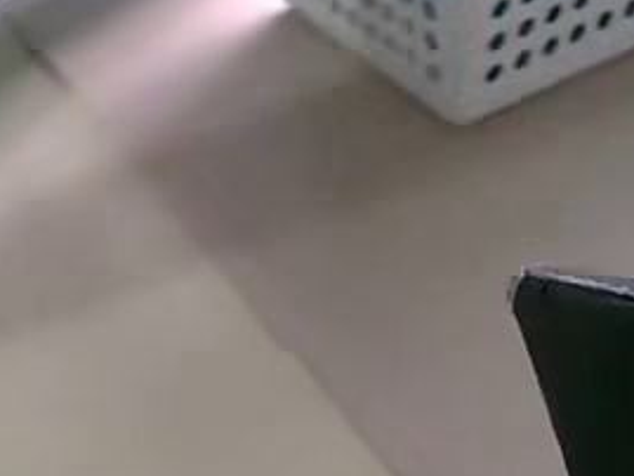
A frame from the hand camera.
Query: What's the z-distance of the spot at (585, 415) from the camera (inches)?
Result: about 3.7in
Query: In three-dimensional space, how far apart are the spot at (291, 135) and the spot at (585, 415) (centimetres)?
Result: about 32.4cm
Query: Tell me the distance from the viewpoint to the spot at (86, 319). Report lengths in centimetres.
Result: about 33.6cm
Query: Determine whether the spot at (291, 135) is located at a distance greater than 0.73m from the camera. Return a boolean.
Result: false
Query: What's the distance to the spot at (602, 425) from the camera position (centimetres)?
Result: about 9.2cm
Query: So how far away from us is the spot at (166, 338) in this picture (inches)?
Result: about 12.8in
